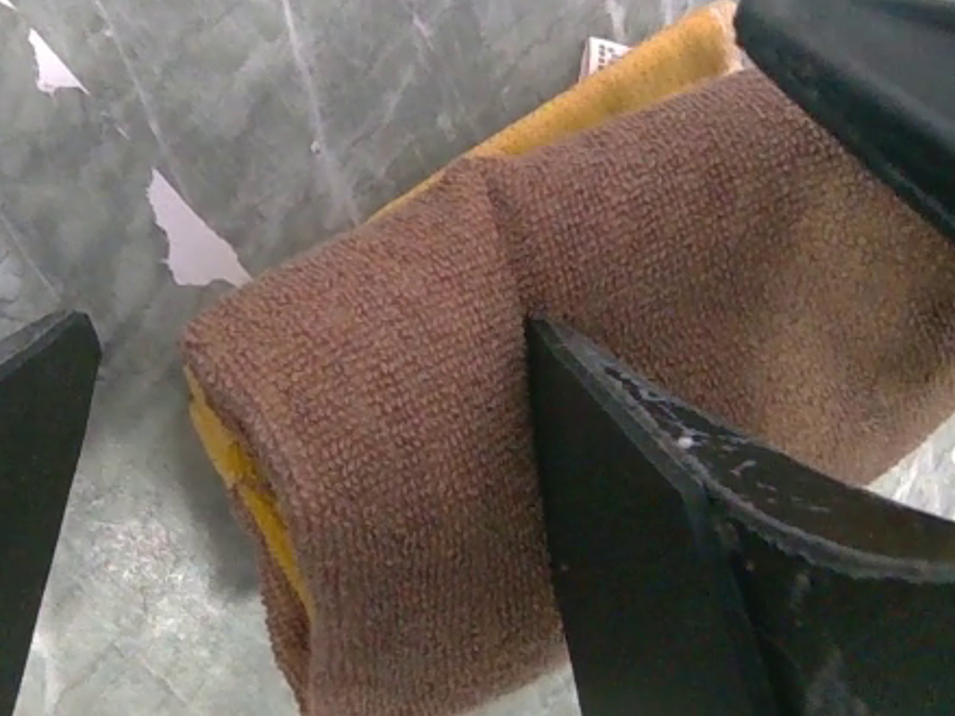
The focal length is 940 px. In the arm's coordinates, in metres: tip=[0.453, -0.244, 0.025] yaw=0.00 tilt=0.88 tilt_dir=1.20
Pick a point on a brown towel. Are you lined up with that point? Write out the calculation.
Brown towel: pixel (692, 231)
Where the gripper would land if lowered straight down: (303, 331)
Error right in the picture ≈ 0.049 m
Error up in the picture ≈ 0.018 m
Picture right, in the arm's axes = (cos(yaw), sin(yaw)) = (cos(0.00), sin(0.00)) = (1.000, 0.000)
Picture up, in the arm's axes = (-sin(yaw), cos(yaw)) = (0.000, 1.000)
Move = error right · picture right + error up · picture up = 0.049 · (1.000, 0.000) + 0.018 · (0.000, 1.000) = (0.049, 0.018) m
Target = tip + move = (0.453, -0.244) + (0.049, 0.018) = (0.502, -0.226) m
Distance to move = √(0.049² + 0.018²) = 0.052 m
Lined up (within 0.02 m)? 0.052 ≥ 0.02, so no
